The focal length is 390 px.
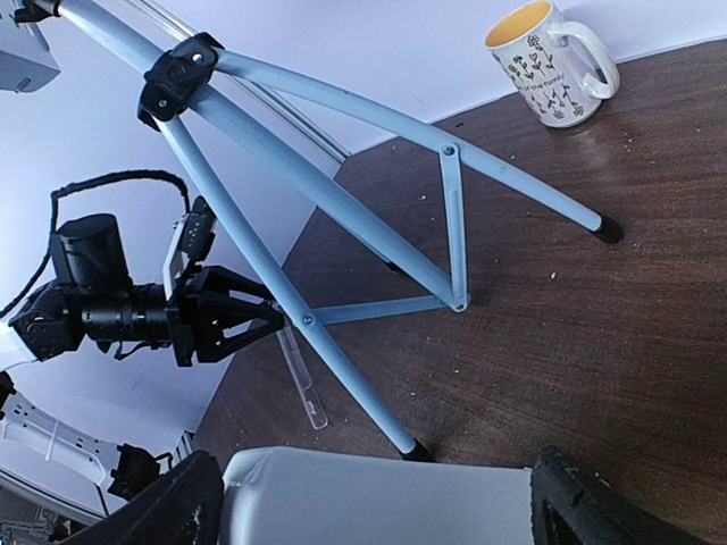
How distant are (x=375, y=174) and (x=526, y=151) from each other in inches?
12.97

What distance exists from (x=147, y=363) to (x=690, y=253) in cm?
83.0

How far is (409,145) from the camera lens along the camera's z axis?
635 mm

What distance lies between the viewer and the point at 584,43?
258 mm

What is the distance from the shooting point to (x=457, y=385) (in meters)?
0.304

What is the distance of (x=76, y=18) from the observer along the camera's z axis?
0.151m

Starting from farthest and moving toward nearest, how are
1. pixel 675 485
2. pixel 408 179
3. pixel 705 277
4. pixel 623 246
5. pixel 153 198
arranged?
pixel 153 198, pixel 408 179, pixel 623 246, pixel 705 277, pixel 675 485

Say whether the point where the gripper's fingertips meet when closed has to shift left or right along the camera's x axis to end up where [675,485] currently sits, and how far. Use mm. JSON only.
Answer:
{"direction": "right", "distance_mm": 167}

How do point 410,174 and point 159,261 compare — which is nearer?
point 410,174

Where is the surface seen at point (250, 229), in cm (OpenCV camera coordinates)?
(-6.8, -2.3, 21.3)

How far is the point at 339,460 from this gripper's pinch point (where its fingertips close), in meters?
0.013

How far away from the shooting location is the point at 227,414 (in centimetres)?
59.6

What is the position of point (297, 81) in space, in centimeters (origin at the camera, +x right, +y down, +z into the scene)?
(-4.0, -10.5, 19.4)

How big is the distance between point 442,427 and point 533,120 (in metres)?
0.360

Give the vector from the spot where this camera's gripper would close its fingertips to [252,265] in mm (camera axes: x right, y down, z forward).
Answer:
(-69, -57, 124)

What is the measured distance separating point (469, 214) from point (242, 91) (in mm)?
631

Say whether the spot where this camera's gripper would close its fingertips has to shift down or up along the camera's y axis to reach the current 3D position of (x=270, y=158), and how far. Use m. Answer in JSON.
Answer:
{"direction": "up", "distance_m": 0.123}

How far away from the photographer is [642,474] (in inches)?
6.32

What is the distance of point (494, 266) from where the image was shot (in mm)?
346

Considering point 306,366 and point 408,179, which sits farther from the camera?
point 408,179

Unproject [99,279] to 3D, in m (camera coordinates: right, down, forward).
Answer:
(-0.246, 0.009, 0.293)

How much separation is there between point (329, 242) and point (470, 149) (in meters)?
0.455

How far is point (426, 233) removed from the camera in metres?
0.457

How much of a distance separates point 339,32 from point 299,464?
0.642 m

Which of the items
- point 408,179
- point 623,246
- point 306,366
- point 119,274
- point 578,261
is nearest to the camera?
point 623,246

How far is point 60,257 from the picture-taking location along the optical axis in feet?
0.902

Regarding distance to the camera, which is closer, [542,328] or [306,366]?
[542,328]
